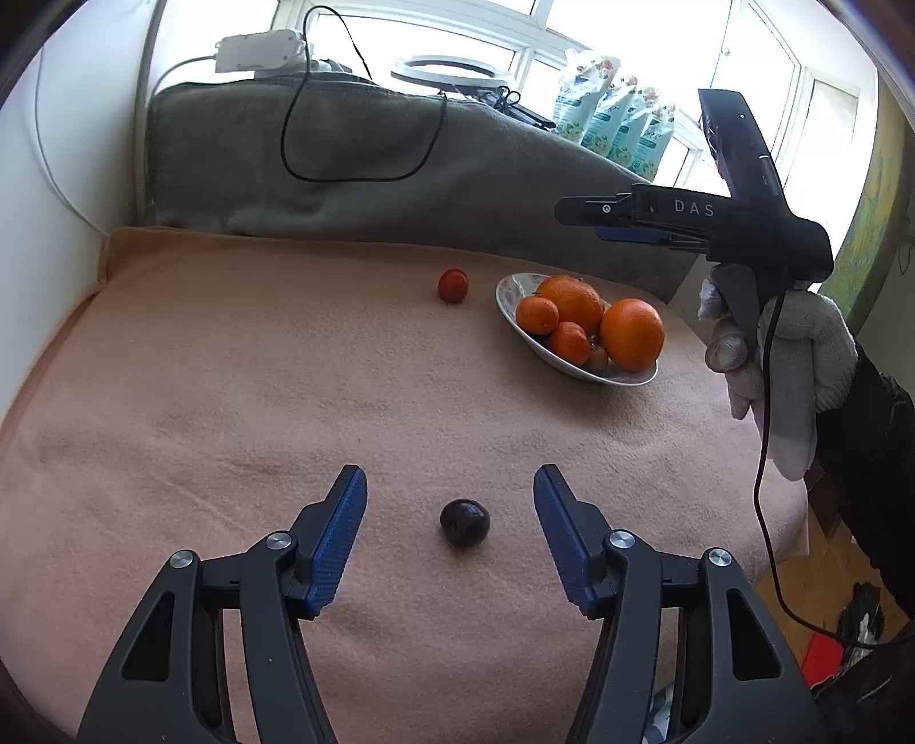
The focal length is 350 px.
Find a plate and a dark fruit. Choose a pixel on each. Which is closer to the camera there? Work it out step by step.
Plate: at (513, 288), depth ≈ 34.5 cm
Dark fruit: at (465, 520), depth ≈ 15.9 cm
Depths: 15.9 < 34.5
Closer: dark fruit
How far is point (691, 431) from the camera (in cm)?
28.4
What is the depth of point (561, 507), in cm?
9.0
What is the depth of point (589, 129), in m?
0.490
